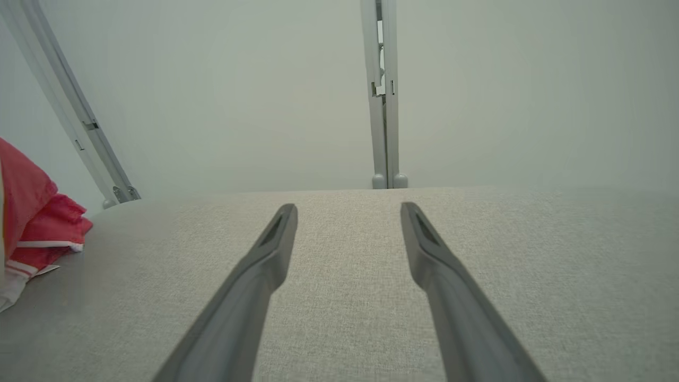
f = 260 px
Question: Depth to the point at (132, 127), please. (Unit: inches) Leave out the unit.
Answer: 34

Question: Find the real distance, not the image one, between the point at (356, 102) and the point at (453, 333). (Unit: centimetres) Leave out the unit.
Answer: 69

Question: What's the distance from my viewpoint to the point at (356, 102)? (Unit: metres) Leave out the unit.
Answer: 0.70

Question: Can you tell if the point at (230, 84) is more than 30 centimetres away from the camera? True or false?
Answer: true

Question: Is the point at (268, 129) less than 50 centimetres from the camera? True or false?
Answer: false

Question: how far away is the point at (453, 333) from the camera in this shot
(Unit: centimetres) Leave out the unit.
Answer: 6

